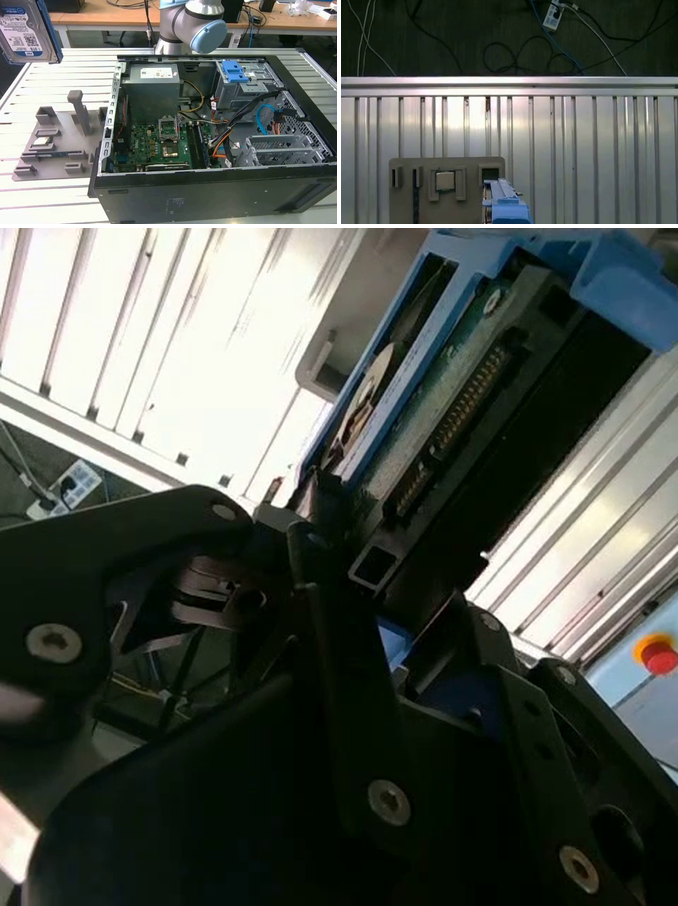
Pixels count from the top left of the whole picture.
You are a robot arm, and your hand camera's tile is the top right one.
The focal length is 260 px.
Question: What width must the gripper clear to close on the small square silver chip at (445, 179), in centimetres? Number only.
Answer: 3.1

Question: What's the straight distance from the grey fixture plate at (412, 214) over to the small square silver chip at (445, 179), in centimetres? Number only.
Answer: 8.5

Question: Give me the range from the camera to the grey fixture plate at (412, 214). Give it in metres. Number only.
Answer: 0.453

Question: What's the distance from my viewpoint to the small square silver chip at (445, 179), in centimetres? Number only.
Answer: 45.0

